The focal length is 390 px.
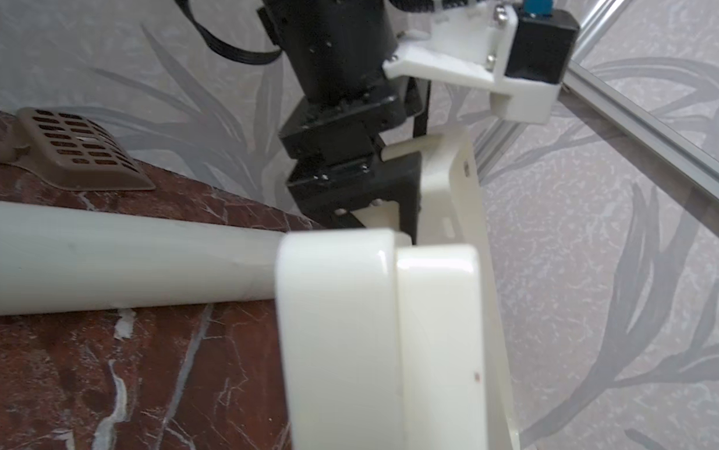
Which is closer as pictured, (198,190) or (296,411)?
(296,411)

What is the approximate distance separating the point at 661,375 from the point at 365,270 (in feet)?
1.786

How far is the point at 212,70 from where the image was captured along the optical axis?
52.2cm

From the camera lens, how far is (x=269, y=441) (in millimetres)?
312

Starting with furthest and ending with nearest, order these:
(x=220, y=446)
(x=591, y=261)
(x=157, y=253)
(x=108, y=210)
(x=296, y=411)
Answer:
(x=591, y=261)
(x=108, y=210)
(x=157, y=253)
(x=220, y=446)
(x=296, y=411)

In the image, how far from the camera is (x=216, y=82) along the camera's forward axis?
531mm

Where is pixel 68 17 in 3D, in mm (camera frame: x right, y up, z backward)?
(-290, 191, -454)

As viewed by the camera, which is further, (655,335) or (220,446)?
(655,335)

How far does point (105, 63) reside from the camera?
485 mm

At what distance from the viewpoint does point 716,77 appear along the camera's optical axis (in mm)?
475

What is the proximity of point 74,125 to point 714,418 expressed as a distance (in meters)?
0.733

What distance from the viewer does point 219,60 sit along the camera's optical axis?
52.0cm

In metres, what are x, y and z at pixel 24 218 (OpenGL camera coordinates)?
(-0.206, 0.001, -0.268)

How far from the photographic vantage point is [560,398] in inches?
20.08

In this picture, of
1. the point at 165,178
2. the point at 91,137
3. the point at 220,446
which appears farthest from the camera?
the point at 165,178

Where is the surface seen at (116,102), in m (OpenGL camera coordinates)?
(-0.280, 0.129, -0.508)

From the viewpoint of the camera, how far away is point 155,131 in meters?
0.538

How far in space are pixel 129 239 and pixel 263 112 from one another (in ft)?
1.004

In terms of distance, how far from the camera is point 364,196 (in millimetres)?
199

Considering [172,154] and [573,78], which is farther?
[573,78]

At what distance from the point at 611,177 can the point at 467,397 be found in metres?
0.597

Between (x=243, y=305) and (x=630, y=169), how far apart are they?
533 millimetres

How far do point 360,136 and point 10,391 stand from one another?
254 mm
